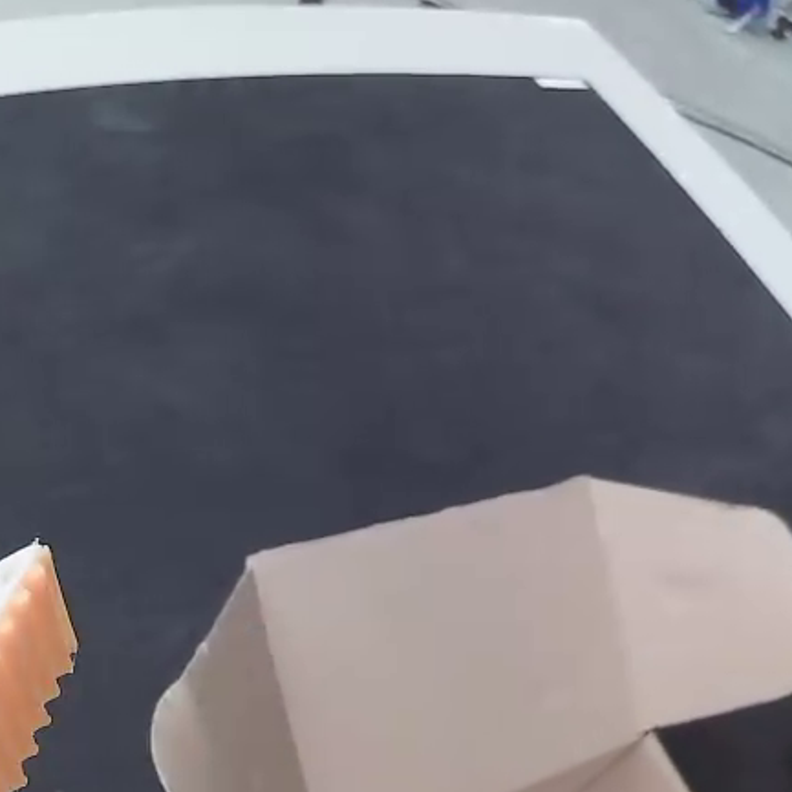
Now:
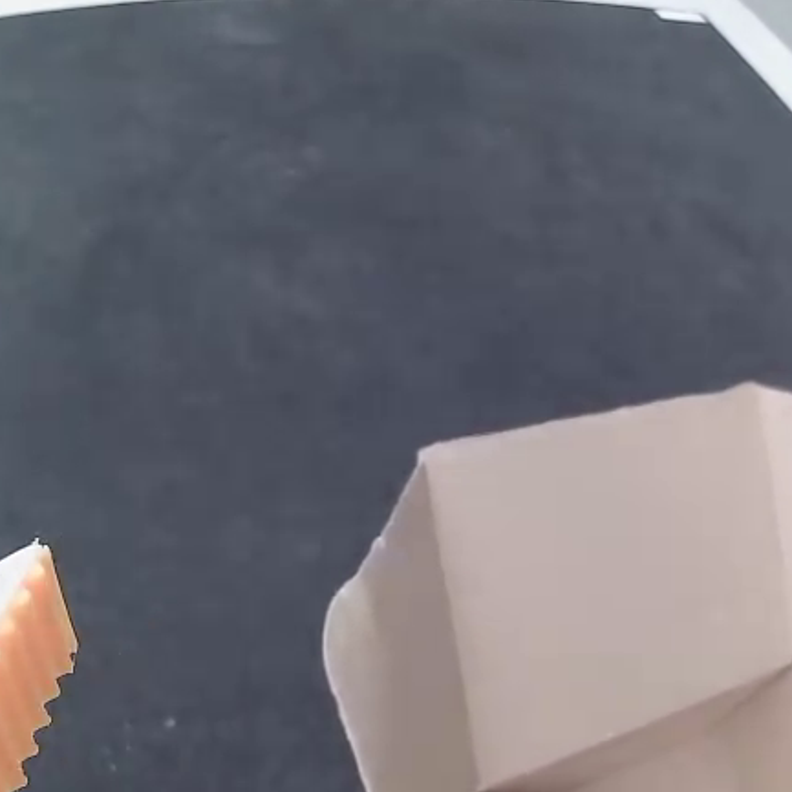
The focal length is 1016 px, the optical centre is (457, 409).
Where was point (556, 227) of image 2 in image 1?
[424, 311]
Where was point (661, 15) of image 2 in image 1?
[542, 83]
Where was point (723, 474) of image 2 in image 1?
[558, 565]
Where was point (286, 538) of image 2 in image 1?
[158, 626]
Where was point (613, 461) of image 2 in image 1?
[443, 559]
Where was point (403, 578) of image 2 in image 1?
[235, 677]
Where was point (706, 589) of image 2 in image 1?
[544, 675]
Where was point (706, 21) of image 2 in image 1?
[590, 87]
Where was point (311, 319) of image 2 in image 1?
[182, 412]
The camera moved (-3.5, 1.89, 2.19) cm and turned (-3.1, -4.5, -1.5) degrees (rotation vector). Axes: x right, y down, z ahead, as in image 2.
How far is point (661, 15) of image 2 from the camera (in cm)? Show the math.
Match in image 1: (542, 83)
Lens distortion: too large to triangulate
Depth by eye ≈ 102.7 cm
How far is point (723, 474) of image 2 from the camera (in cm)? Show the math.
Match in image 1: (558, 565)
Lens distortion: too large to triangulate
Depth by eye ≈ 41.0 cm
